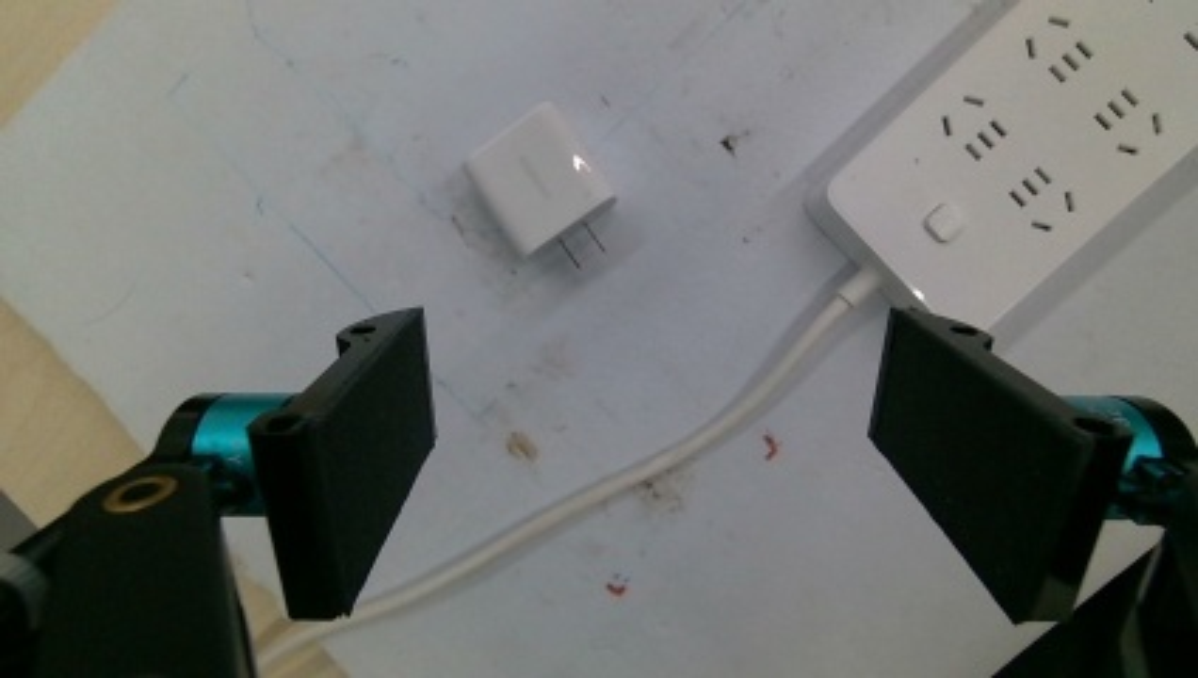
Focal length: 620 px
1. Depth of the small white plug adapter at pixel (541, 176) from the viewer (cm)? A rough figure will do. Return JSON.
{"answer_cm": 25}
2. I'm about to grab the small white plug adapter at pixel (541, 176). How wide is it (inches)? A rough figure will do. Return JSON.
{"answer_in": 2}
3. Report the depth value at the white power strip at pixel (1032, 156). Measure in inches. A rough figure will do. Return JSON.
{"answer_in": 9}
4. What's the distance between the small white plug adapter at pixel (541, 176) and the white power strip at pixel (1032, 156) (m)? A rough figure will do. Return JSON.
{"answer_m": 0.19}
